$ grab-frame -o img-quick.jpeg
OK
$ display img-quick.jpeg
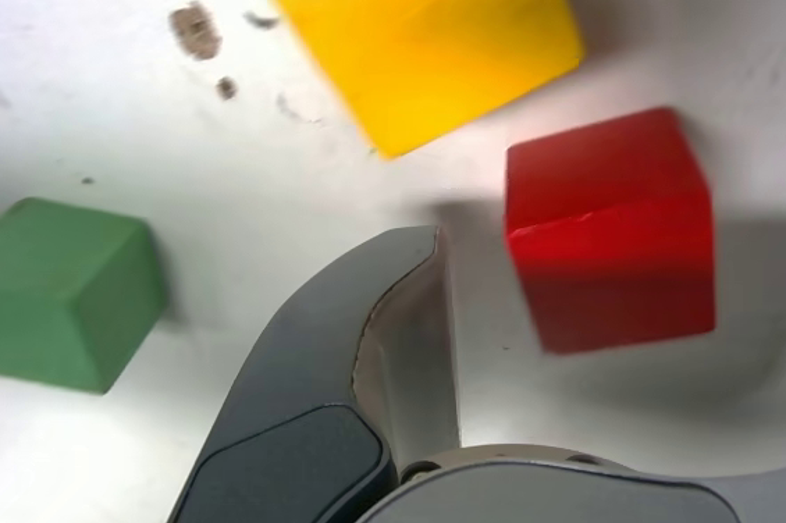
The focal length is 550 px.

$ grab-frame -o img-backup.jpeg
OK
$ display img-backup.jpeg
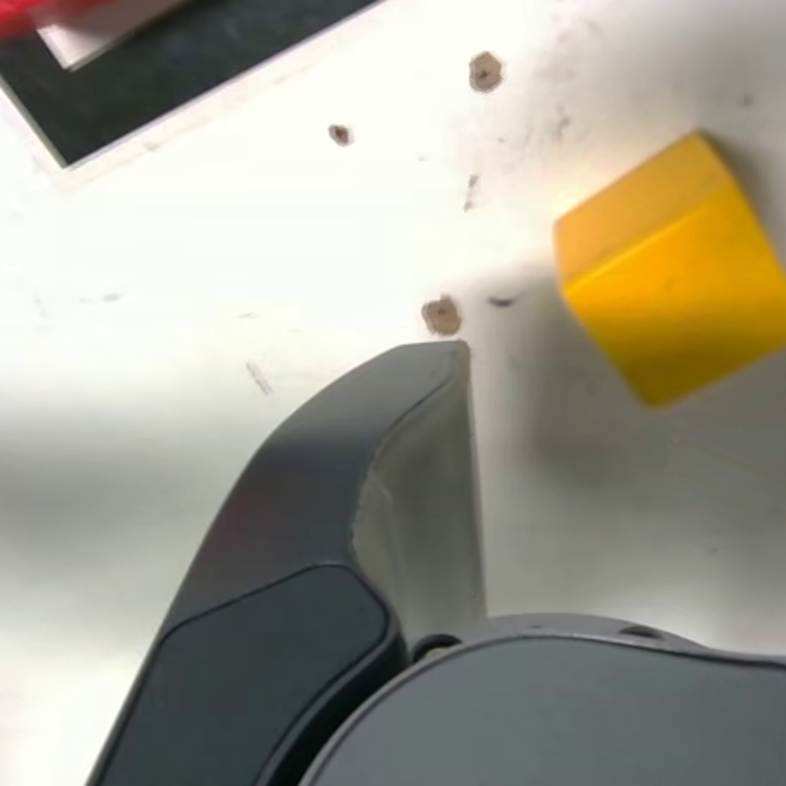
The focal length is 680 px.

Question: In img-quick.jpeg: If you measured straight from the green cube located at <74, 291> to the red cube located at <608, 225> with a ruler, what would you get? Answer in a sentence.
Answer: The green cube located at <74, 291> and the red cube located at <608, 225> sit about 0.140 meters from each other.

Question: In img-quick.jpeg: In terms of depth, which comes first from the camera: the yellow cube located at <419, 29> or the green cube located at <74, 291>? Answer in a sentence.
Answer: Of the two, the yellow cube located at <419, 29> and the green cube located at <74, 291>, the one nearest the camera is the yellow cube.

